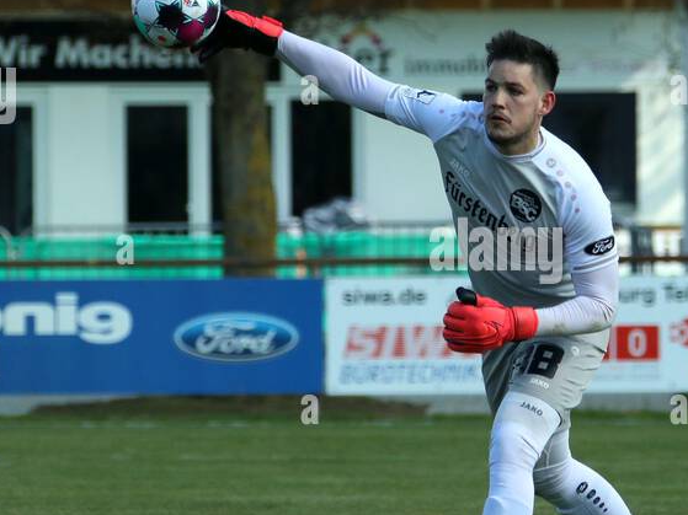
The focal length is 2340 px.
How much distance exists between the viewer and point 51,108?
31.7 m

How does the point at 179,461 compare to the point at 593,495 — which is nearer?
the point at 593,495

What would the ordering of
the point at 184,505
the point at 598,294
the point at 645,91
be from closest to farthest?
the point at 598,294, the point at 184,505, the point at 645,91

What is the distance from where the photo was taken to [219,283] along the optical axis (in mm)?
20614

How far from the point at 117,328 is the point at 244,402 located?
130cm

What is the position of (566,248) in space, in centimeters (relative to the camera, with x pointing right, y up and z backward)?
(73, 3, -771)

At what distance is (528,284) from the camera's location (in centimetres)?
790

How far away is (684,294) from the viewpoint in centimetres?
2018

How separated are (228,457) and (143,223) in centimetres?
1516

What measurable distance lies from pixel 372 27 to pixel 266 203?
308 inches

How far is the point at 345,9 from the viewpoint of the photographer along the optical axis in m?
27.9

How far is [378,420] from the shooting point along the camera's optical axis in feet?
67.1

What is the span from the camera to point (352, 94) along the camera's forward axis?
7.89 meters

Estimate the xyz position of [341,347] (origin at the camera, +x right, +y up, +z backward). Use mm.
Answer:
(-21, -786, -20532)

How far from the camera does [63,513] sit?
1249 centimetres

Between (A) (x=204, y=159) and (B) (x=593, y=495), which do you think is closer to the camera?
(B) (x=593, y=495)

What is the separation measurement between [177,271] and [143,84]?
7.53 meters

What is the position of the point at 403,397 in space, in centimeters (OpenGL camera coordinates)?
(52, -123, -2052)

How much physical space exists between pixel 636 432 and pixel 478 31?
42.9 feet

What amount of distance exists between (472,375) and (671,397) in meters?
1.89

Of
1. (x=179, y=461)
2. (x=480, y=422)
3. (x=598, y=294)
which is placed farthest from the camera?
(x=480, y=422)

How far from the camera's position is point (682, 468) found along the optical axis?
15043 mm

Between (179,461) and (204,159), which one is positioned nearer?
(179,461)
